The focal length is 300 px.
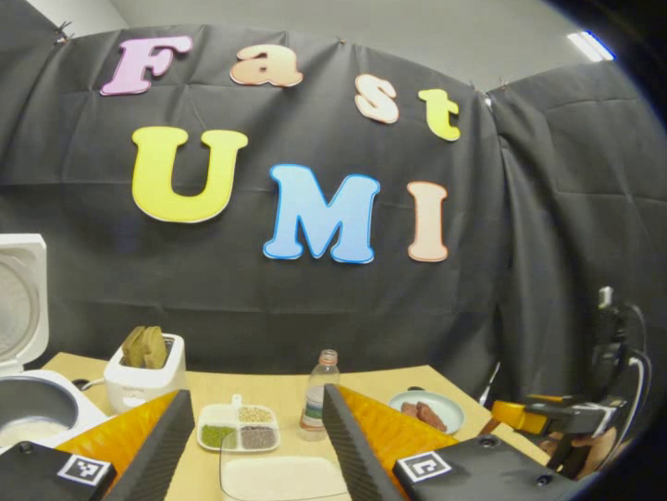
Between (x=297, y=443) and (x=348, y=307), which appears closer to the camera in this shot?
(x=297, y=443)

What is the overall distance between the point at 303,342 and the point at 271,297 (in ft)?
0.675

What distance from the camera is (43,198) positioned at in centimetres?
56.6

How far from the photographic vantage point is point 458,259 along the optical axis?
1012 millimetres

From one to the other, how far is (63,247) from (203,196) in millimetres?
487

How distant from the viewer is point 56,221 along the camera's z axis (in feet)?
1.950

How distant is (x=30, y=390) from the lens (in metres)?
0.236

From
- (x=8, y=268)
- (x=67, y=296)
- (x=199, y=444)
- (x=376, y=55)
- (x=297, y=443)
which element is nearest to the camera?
(x=8, y=268)

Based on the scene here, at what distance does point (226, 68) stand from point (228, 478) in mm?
1250

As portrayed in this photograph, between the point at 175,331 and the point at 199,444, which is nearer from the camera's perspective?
the point at 199,444

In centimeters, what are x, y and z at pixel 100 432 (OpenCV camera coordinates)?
(-8.2, 7.9, 6.4)

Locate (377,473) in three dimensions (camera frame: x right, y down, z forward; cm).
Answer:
(2.1, 7.7, 6.7)

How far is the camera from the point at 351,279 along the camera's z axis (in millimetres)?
943

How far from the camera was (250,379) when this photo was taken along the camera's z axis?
745 mm

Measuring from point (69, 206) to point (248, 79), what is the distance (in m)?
0.751

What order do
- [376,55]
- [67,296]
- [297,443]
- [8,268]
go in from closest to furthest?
[8,268] → [297,443] → [67,296] → [376,55]

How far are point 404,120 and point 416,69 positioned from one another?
12.84 inches

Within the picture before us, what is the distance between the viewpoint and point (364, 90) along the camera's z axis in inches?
36.48

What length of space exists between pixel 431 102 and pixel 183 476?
1410mm

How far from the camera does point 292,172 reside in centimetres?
87.3

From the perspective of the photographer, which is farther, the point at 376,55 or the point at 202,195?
the point at 376,55

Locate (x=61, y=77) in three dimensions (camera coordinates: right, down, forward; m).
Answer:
(-0.909, -0.782, 0.541)

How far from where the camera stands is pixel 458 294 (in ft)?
3.311
